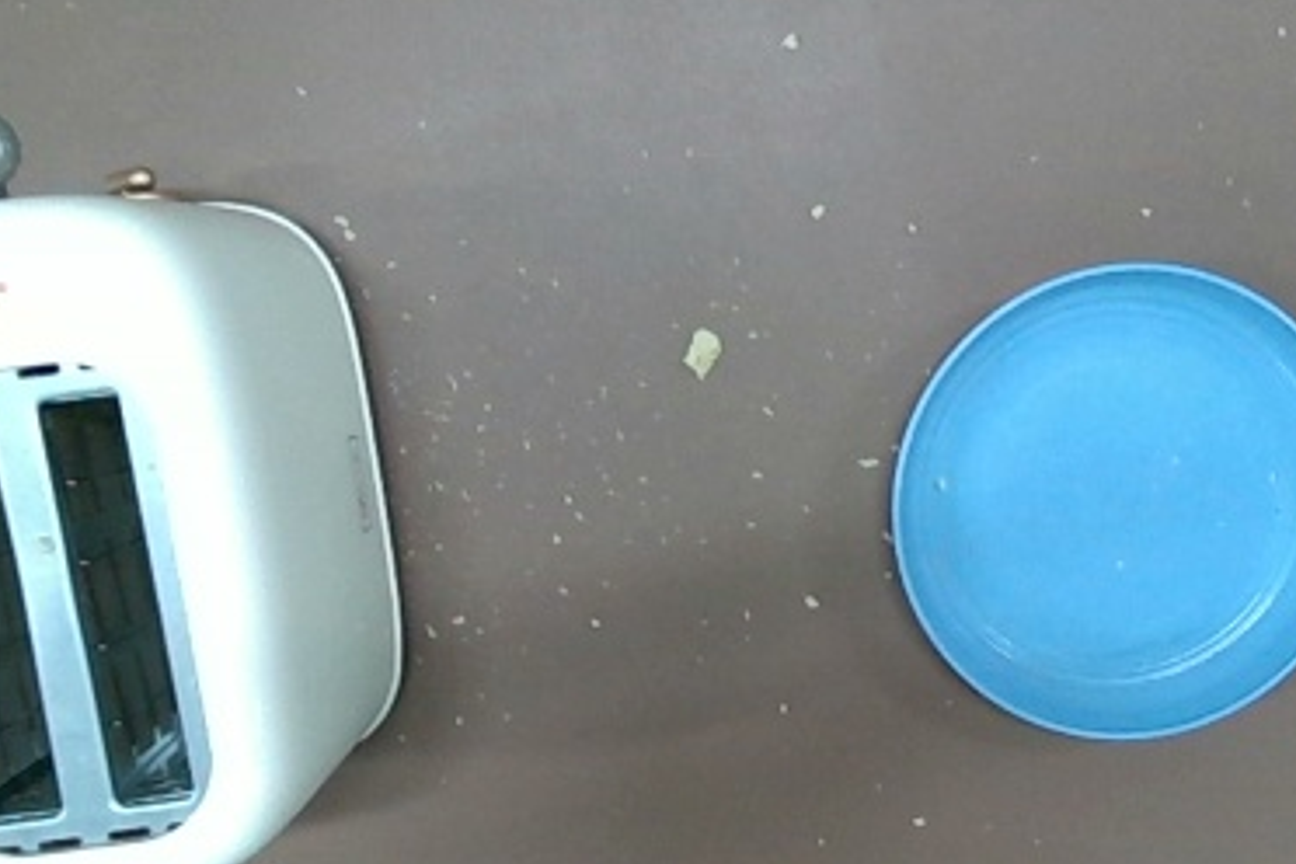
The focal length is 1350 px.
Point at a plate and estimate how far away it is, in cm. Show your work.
Position in the image: (1134, 472)
Opposite edges: (1130, 266), (1130, 736)
Size in the image = 736 - 266 = 470 px
Real size ≈ 19.7 cm
Distance = focal length * real size / size in the image = 1350 * 19.7 / 470 = 56.6 cm
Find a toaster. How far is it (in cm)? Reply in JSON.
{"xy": [113, 614], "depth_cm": 43.4}
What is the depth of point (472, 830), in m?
0.587
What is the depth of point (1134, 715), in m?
0.570
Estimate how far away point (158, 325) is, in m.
0.400
